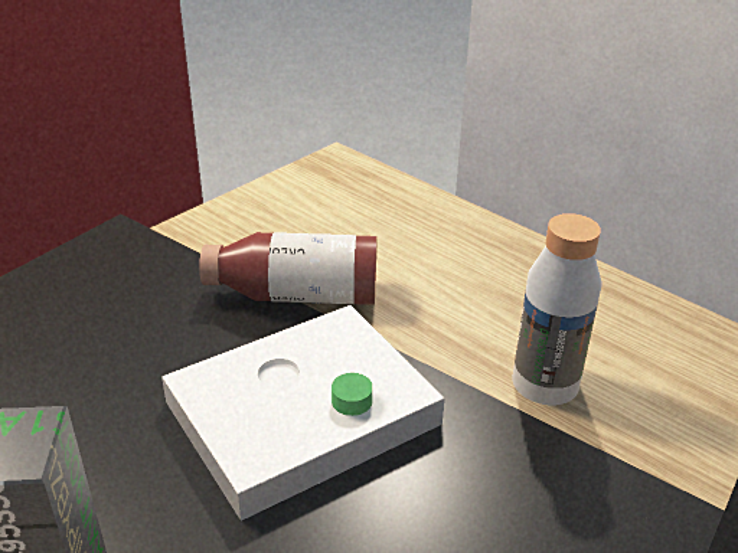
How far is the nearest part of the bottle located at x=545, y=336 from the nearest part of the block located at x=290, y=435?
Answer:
6.0 cm
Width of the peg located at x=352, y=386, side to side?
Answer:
2.5 cm
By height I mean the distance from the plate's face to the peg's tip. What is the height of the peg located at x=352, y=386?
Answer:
1.2 cm
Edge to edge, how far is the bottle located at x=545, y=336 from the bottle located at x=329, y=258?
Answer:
11.0 cm
